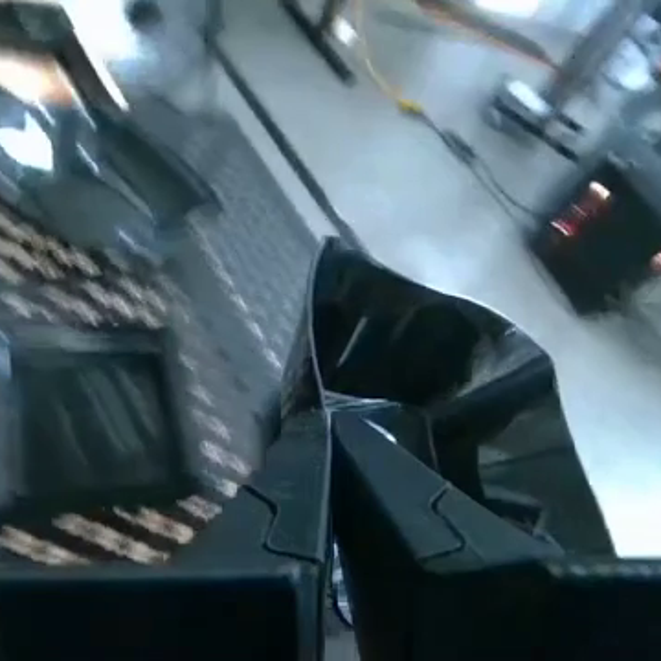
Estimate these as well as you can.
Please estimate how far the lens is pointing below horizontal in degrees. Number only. 41
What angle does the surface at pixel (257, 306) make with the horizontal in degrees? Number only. 1
